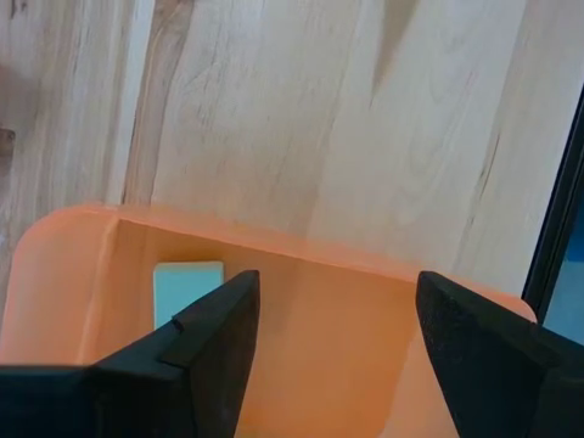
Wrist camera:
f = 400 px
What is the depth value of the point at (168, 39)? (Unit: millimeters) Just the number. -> 173
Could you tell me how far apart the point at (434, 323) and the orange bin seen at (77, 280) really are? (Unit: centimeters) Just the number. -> 16.0
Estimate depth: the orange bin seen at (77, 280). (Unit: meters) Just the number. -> 0.183
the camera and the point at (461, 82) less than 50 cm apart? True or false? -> True.
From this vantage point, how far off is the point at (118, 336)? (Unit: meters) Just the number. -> 0.191
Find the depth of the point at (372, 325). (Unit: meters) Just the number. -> 0.216
